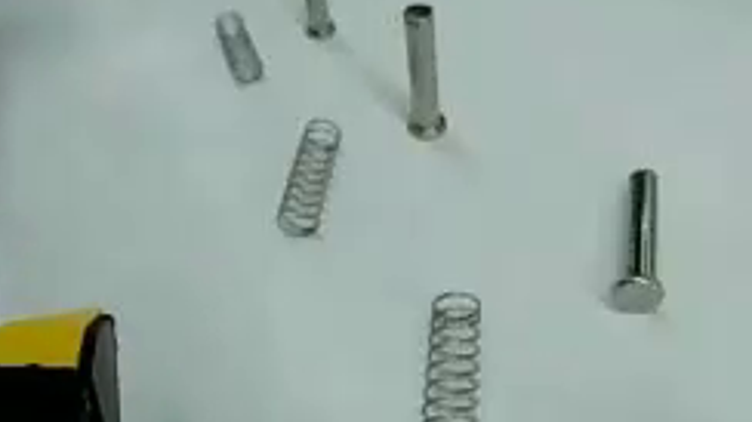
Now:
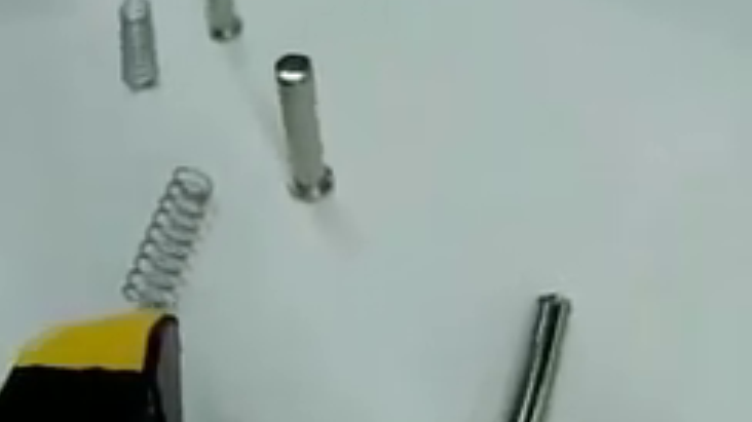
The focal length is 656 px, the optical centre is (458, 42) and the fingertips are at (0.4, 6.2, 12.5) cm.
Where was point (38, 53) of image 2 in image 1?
[144, 67]
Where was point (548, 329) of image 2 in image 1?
[644, 193]
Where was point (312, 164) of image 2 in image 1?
[429, 107]
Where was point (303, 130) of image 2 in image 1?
[425, 68]
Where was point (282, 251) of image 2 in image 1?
[411, 175]
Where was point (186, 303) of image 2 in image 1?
[330, 224]
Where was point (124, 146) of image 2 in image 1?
[242, 125]
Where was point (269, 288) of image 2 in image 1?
[407, 201]
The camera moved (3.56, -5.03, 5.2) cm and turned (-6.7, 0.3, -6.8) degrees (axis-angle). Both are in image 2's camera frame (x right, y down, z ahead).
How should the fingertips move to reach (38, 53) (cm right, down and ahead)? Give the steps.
Match in image 1: (144, 67)
Lens distortion: too large to triangulate
Depth ≈ 27.1 cm
Right of the camera ≈ -20.4 cm
Down from the camera ≈ 0.5 cm
Offset = (right, down, depth) - fingertips = (-20.4, 0.5, 27.1) - (0.4, 6.2, 12.5) = (-20.8, -5.7, 14.6) cm
If I closed now, would that point be between the fingertips? no
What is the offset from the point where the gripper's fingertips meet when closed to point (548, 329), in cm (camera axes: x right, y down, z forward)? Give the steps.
Match in image 1: (644, 193)
Lens distortion: significant, but it mostly cancels in the depth
Without the rotation = (644, 193) rotated by (6.7, -0.3, 6.8) degrees = (622, 134)
Parallax in y = 134 - 329 = -195 px
Pixels from centre = 134 - 42 = 92 px
Depth = (focal length · move down - pixels from centre · move ahead) / parallax = (656 · (-5.03) - 92 · 5.2) / (-195) = (-3299.68 - 478.4) / (-195) = -3778.08 / (-195) = 19.4 cm
Right of the camera ≈ 2.9 cm
Down from the camera ≈ 9.2 cm
Offset = (right, down, depth) - fingertips = (2.9, 9.2, 19.4) - (0.4, 6.2, 12.5) = (2.5, 3.0, 6.9) cm
If I closed now, would that point be between the fingertips? no
